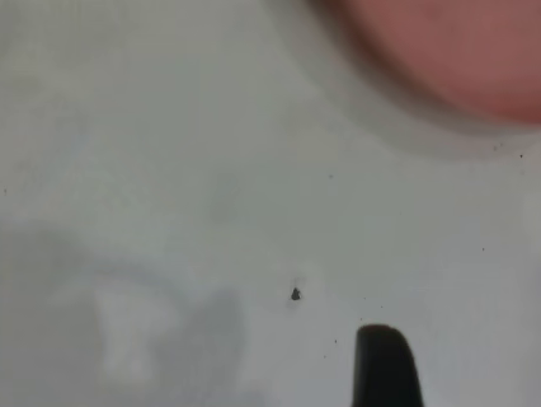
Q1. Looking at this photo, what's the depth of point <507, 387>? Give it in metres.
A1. Depth: 0.336 m.

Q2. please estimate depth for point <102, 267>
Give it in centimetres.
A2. Approximately 26.9 cm.

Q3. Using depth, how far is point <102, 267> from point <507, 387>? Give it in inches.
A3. approx 7.2 in

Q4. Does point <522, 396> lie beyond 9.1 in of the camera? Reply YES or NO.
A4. YES.

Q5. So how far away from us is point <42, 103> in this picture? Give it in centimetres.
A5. Somewhere near 26.5 cm.

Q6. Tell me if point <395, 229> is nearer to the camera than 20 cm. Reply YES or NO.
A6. NO.

